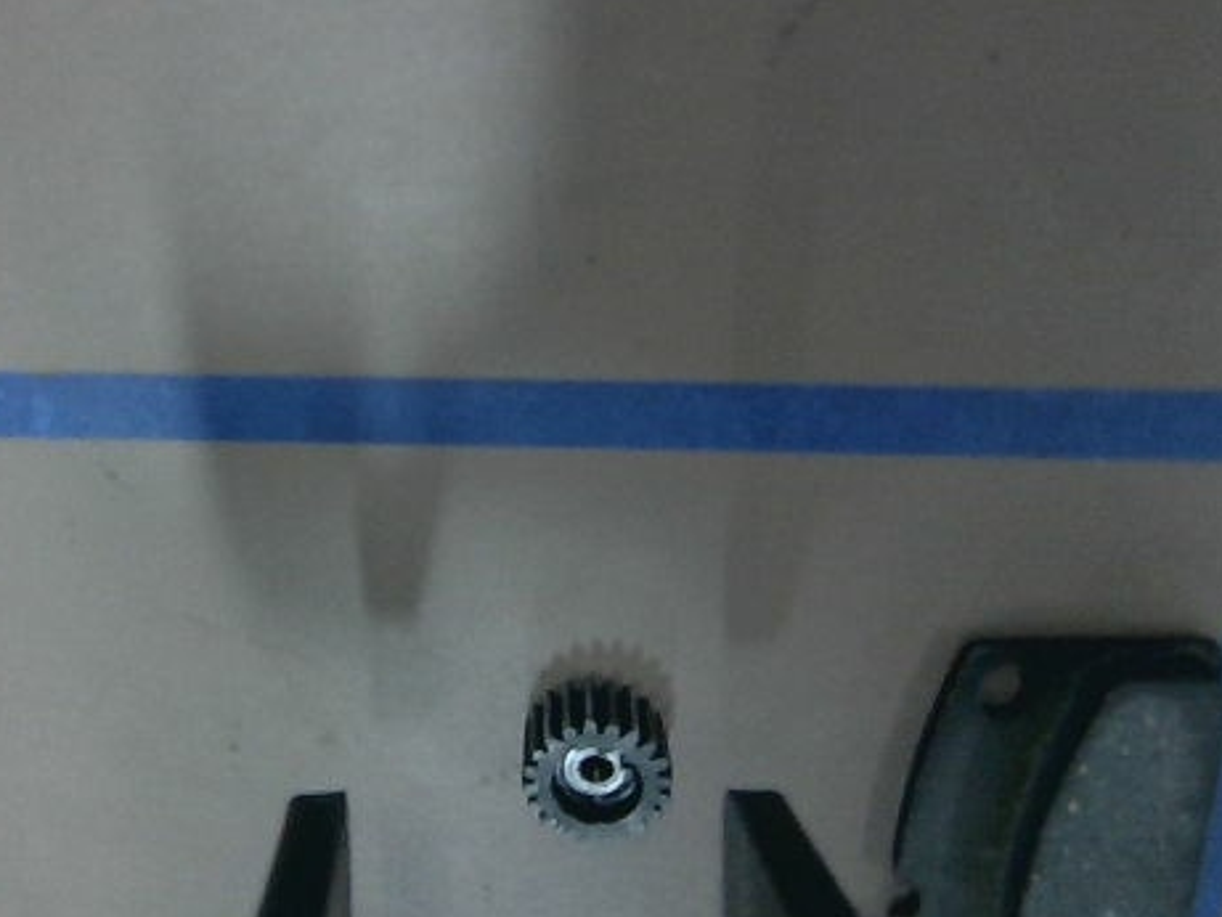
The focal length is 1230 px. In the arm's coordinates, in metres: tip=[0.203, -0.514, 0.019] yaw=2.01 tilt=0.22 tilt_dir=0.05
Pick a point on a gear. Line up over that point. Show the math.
Gear: at (595, 767)
Spot straight below the gripper: (536, 769)
Offset right in the image ≈ 0.008 m
Offset up in the image ≈ -0.002 m
Image right, in the arm's axes = (cos(yaw), sin(yaw)) = (cos(2.01), sin(2.01)) = (-0.425, 0.905)
Image up, in the arm's axes = (-sin(yaw), cos(yaw)) = (-0.905, -0.425)
Move = offset right * image right + offset up * image up = 0.008 * (-0.425, 0.905) + (-0.002) * (-0.905, -0.425) = (-0.002, 0.008) m
Goal = tip + move = (0.203, -0.514) + (-0.002, 0.008) = (0.201, -0.506) m
Distance to move = sqrt((-0.002)^2 + 0.008^2) = 0.008 m
Lined up before the move (within 0.02 m)? 0.008 < 0.02, so yes
